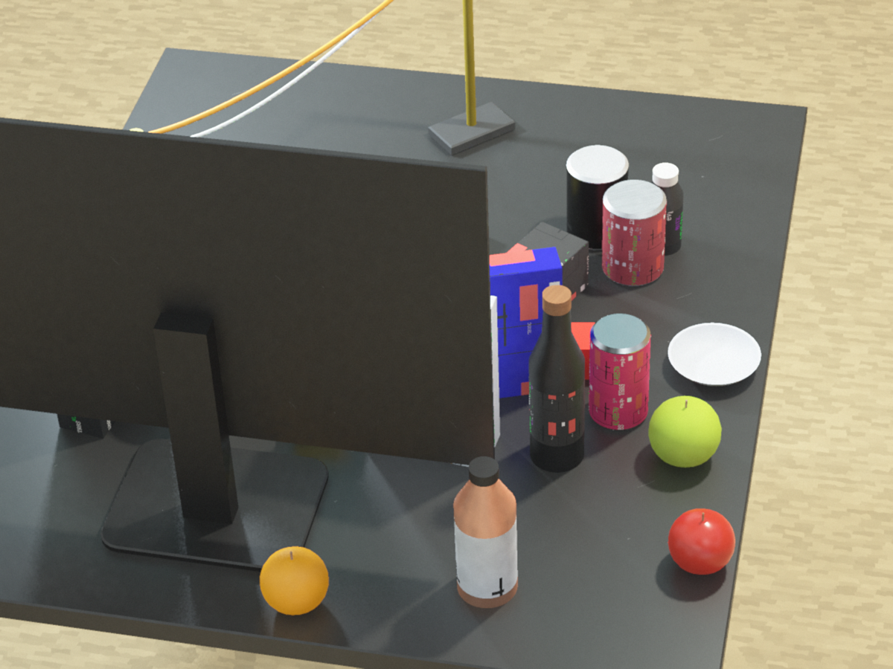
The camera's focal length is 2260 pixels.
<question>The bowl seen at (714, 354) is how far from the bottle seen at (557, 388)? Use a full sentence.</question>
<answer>The vector from the bottle seen at (557, 388) to the bowl seen at (714, 354) has a length of 0.29 m.</answer>
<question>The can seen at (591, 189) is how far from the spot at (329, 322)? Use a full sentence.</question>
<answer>The vector from the spot at (329, 322) to the can seen at (591, 189) has a length of 0.57 m.</answer>
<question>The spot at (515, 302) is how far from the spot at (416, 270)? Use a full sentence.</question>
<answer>The vector from the spot at (416, 270) to the spot at (515, 302) has a length of 0.33 m.</answer>
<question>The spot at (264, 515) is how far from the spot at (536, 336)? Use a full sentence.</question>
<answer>The vector from the spot at (536, 336) to the spot at (264, 515) has a length of 0.36 m.</answer>
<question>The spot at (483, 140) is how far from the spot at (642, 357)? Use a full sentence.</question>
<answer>The vector from the spot at (642, 357) to the spot at (483, 140) has a length of 0.57 m.</answer>
